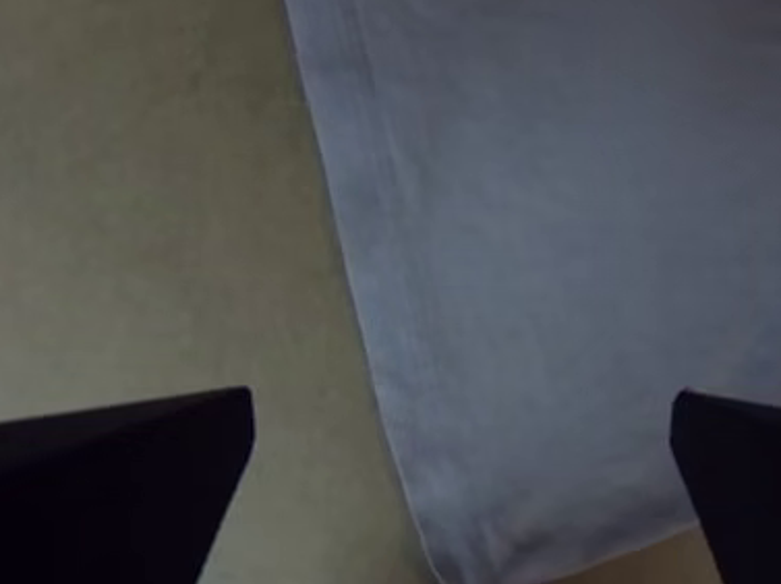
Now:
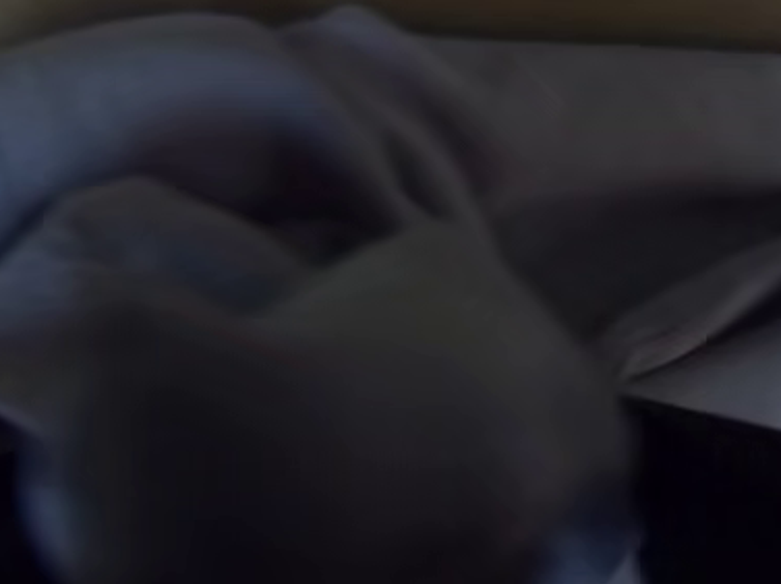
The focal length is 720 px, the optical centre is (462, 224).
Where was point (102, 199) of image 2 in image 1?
out of view
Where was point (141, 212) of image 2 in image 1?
out of view
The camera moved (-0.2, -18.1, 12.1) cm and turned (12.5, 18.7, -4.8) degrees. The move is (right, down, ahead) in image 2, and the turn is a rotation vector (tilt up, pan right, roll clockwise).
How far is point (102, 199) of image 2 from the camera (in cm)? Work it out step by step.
Same point in image 1: out of view, so can't triangulate
Depth by eye ≈ 8.7 cm
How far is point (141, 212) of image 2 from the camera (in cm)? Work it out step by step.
Same point in image 1: out of view, so can't triangulate
Depth by eye ≈ 8.8 cm
